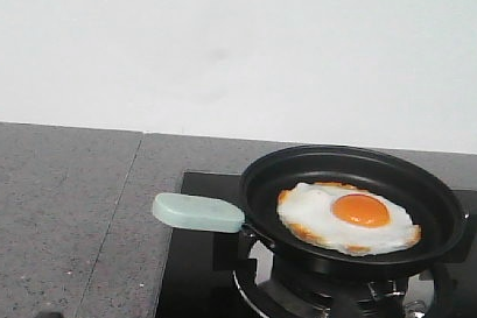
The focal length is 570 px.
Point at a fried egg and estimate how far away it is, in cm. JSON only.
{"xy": [332, 216], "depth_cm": 42.9}
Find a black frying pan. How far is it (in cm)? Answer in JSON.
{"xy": [390, 176], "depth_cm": 47.6}
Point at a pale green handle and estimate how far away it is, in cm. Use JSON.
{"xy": [177, 210], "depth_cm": 34.7}
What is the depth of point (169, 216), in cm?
34.6
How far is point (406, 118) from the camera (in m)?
0.687
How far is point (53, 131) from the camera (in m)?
0.710
